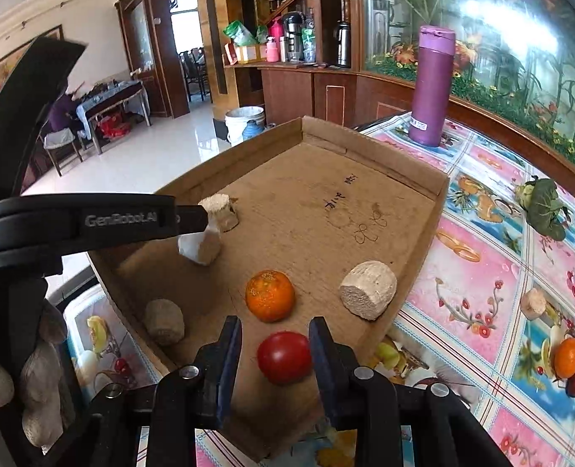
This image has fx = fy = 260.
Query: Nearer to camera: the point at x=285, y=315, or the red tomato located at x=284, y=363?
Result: red tomato located at x=284, y=363
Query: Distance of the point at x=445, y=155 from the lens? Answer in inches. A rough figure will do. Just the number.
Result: 14
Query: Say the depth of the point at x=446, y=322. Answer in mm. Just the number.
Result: 160
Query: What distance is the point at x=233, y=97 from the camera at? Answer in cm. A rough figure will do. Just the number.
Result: 187
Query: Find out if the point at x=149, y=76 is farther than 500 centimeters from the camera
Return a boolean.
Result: false
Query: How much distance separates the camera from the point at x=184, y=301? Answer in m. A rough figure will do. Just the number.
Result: 0.17
